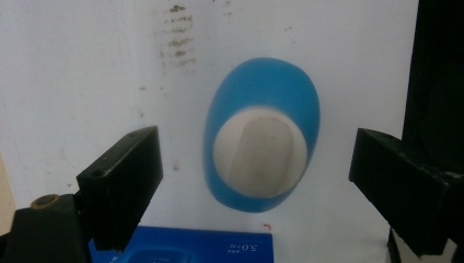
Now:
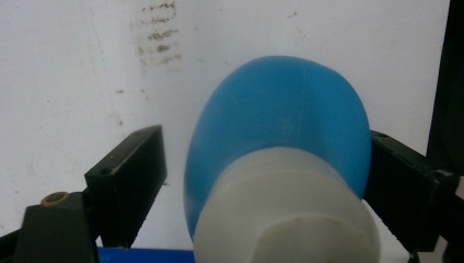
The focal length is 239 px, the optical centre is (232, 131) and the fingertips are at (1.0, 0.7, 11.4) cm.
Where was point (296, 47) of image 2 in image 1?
[290, 55]
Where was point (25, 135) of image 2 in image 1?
[60, 123]
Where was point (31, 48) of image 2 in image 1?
[71, 51]
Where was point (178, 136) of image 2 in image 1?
[190, 128]
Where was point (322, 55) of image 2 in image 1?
[311, 62]
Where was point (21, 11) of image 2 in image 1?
[66, 21]
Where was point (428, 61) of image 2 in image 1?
[400, 70]
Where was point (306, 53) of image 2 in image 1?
[299, 60]
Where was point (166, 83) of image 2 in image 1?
[182, 83]
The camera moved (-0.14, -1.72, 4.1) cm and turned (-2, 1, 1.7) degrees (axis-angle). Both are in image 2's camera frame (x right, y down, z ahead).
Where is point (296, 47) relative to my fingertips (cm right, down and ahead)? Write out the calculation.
Match in image 1: (290, 55)
Lens distortion: small
Without the rotation = (290, 55) rotated by (2, -1, -1.7) degrees = (284, 44)
Disparity in x = 284 − 296 = -12 px
Pixels from centre = 284 − 232 = 52 px
Depth = (focal length × move right − pixels from centre × move ahead) / disparity = (239 × (-0.14) − 52 × 4.1) / (-12) = (-33.46 − 213.2) / (-12) = -246.66 / (-12) = 20.6 cm
Right of the camera = (x − centre x) × depth / focal length = (296 − 232) × 20.6 / 239 = 5.5 cm
Down from the camera = (y − centre y) × depth / focal length = (47 − 131) × 20.6 / 239 = -7.2 cm
From the fingertips = (right, down, depth) − fingertips = (5.5, -7.2, 20.6) − (1.0, 0.7, 11.4) = (4.5, -7.9, 9.2) cm
Between the fingers? no
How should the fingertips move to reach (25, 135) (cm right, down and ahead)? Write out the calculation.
Match in image 1: (60, 123)
Lens distortion: small
Without the rotation = (60, 123) rotated by (2, -1, -1.7) degrees = (53, 120)
Disparity in x = 53 − 25 = 28 px
Pixels from centre = 53 − 232 = -179 px
Depth = (focal length × move right − pixels from centre × move ahead) / disparity = (239 × (-0.14) − (-179) × 4.1) / 28 = (-33.46 − (-733.9)) / 28 = 700.44 / 28 = 25.0 cm
Right of the camera ≈ -21.9 cm
Down from the camera ≈ 0.4 cm
From the fingertips = (right, down, depth) − fingertips = (-21.9, 0.4, 25.0) − (1.0, 0.7, 11.4) = (-22.9, -0.3, 13.6) cm
Between the fingers? no
